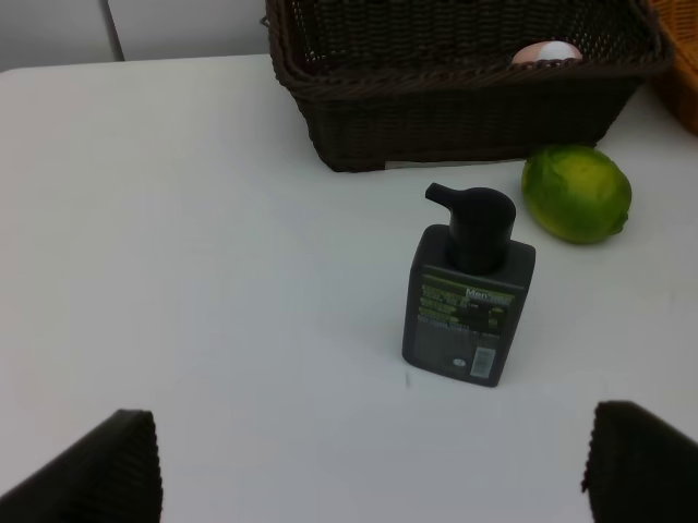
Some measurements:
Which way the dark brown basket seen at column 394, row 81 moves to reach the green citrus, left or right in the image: right.
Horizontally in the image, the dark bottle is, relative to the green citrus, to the left.
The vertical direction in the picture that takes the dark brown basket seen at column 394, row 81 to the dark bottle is down.
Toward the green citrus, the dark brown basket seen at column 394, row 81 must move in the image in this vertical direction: down.
